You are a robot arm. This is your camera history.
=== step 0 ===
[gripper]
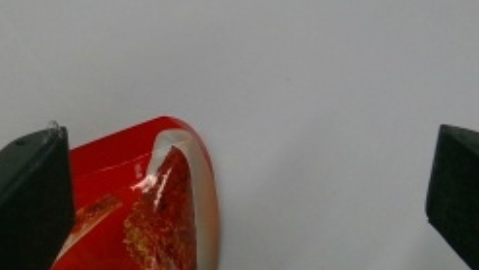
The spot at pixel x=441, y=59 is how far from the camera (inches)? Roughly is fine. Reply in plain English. I'd estimate 7 in.
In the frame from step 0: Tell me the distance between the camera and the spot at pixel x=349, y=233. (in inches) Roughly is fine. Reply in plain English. It's about 6 in away.
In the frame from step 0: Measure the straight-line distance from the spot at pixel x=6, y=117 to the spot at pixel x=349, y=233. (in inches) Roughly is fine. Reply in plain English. Somewhere around 5 in.
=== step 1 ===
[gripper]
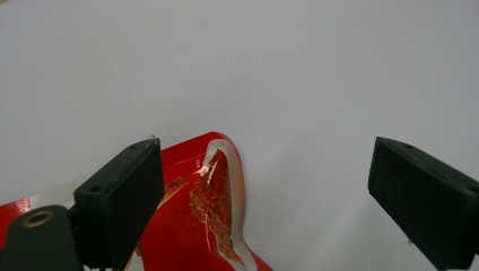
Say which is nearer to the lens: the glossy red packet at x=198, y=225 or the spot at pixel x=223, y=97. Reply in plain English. The glossy red packet at x=198, y=225 is closer to the camera.
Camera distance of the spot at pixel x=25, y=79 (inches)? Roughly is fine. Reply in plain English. Maybe 8 in.
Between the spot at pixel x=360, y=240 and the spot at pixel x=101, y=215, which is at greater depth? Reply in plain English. The farther one is the spot at pixel x=360, y=240.
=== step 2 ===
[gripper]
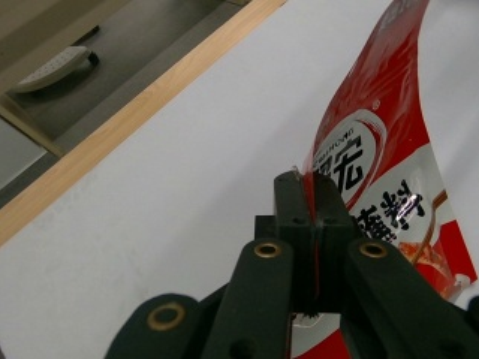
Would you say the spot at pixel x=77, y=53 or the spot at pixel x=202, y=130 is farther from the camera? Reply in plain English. I'd go with the spot at pixel x=77, y=53.
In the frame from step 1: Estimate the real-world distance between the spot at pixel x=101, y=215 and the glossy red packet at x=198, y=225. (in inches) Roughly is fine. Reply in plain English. Straight line: 2 in.
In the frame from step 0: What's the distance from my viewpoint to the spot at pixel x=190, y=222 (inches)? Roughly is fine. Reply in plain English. 5 in.
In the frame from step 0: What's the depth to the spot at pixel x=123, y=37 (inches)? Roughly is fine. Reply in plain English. 7 in or so.
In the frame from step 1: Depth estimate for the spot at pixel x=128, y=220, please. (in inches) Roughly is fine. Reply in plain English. It's about 3 in away.
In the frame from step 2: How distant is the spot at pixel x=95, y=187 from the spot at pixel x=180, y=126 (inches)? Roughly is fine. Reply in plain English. Around 5 in, point to point.
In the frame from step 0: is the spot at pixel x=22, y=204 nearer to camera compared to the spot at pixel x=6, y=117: Yes
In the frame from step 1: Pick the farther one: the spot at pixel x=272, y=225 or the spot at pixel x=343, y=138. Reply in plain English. The spot at pixel x=343, y=138 is further away.
